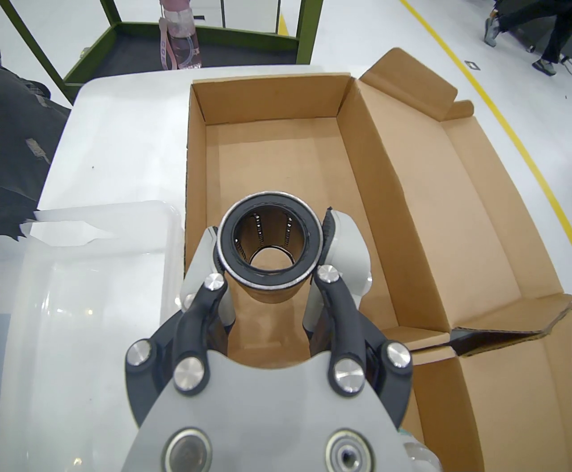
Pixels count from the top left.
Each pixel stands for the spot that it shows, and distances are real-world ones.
The vector from pixel column 275, row 9 to pixel column 137, row 53 has a length of 113.9 centimeters.
Along the camera's viewing axis, pixel column 324, row 62 is 132.9 centimeters out.
Measured in 3D, the distance from pixel column 151, row 226 to pixel column 436, row 373 is 28.7 centimeters.
Pixel column 121, row 44 sits 68.2 centimeters from the camera.
The range offset of pixel column 437, row 65 beyond pixel column 436, row 373 is 125.6 centimeters.
The distance between the lens and pixel column 151, row 226 is 19.0 centimeters.
Ranking pixel column 275, row 9 and pixel column 137, row 53 by depth, the farther comes out as pixel column 275, row 9.
Taking depth into account, pixel column 437, row 65 and pixel column 324, row 62 are 88.4 centimeters apart.
